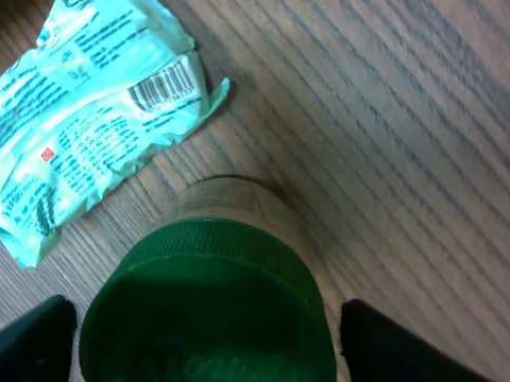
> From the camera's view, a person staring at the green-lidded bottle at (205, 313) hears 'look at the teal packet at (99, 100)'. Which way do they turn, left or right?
Left.
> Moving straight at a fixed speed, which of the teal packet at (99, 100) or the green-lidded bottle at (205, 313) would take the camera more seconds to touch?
The teal packet.
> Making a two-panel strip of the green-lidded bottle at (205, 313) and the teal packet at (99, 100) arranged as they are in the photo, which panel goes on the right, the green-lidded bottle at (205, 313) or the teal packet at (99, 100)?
The green-lidded bottle.
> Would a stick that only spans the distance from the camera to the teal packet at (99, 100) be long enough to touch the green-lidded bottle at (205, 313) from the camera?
Yes.
